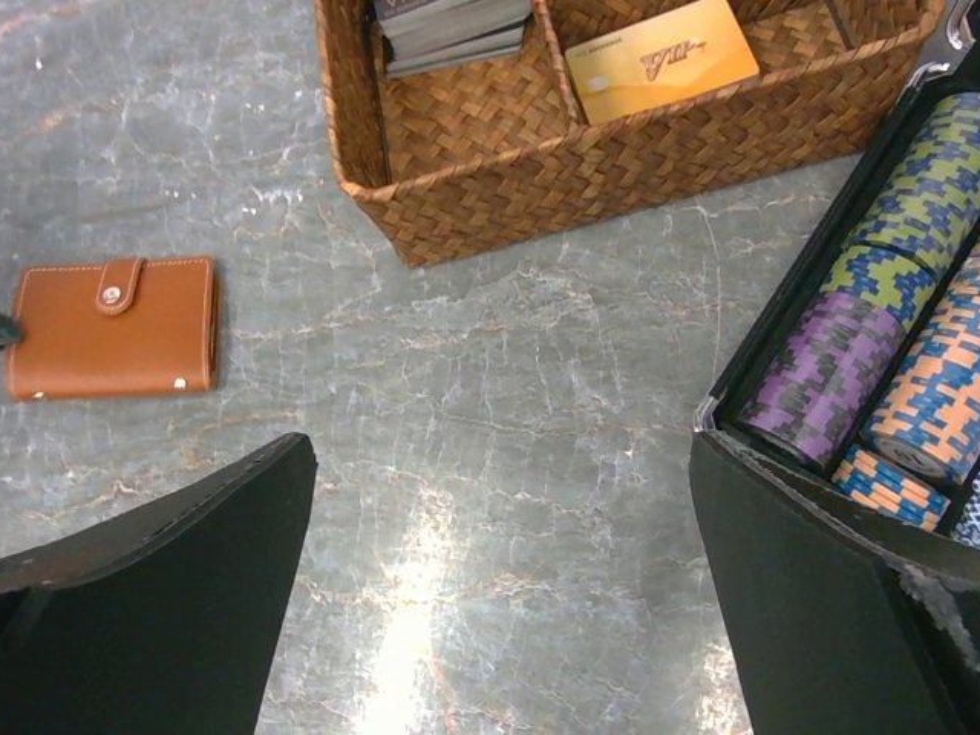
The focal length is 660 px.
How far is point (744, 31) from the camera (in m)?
0.36
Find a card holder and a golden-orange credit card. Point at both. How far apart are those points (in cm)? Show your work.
Card holder: at (120, 320), depth ~ 36.1 cm
Golden-orange credit card: at (679, 54), depth ~ 33.1 cm
Difference across the image ~ 32.7 cm
Depth difference = 36.1 - 33.1 = 3.0 cm
Total distance = sqrt(difference across the image**2 + depth difference**2) = sqrt(32.7**2 + 3.0**2) = 32.8 cm
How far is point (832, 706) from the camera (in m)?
0.09
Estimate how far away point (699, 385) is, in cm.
31.4
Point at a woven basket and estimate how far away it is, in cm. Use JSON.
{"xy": [475, 167], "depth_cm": 28.4}
